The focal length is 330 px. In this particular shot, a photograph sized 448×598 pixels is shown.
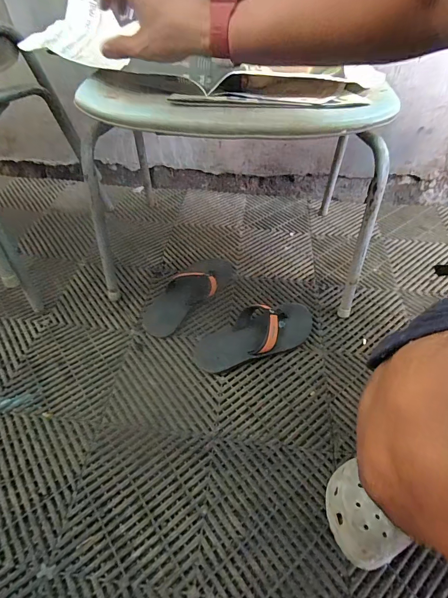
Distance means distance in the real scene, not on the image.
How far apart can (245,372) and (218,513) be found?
0.795 ft

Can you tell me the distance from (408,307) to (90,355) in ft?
2.37

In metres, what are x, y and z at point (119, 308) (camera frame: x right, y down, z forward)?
(-0.244, 0.023, 0.763)

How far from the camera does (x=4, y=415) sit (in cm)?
58.3

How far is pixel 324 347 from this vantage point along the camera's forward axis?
700 millimetres

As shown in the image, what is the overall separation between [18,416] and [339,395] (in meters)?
0.59

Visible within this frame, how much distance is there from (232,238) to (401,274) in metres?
0.46

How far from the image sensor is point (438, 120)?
1040mm

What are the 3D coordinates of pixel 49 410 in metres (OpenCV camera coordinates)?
(-0.315, 0.202, 0.591)

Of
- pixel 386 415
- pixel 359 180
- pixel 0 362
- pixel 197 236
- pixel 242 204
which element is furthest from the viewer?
pixel 359 180

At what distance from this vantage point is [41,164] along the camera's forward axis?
123.2 centimetres

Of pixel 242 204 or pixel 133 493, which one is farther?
pixel 242 204

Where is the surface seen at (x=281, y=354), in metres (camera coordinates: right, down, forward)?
(0.120, 0.115, 0.676)

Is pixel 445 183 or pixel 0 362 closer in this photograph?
pixel 0 362

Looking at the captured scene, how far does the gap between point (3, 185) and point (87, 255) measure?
0.50m

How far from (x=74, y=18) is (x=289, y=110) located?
486 mm

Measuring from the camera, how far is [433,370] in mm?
169

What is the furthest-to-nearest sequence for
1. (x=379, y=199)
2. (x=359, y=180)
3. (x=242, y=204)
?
(x=359, y=180) > (x=242, y=204) > (x=379, y=199)

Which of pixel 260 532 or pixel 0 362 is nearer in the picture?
pixel 260 532

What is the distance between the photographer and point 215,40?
358 millimetres

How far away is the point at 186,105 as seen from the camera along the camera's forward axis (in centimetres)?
43.7

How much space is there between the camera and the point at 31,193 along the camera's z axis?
1.08 m

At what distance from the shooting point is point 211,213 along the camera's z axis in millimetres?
1026
